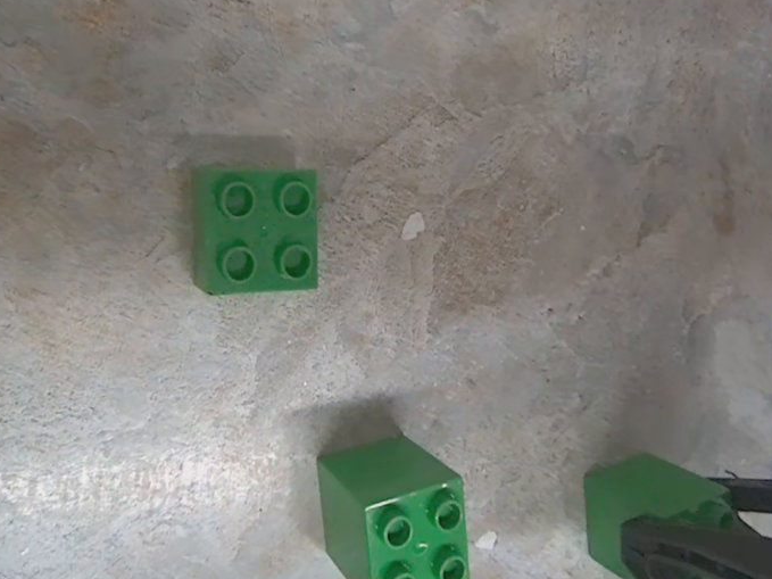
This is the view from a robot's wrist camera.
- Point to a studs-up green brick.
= (255, 229)
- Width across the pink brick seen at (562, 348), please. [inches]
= Not in view.
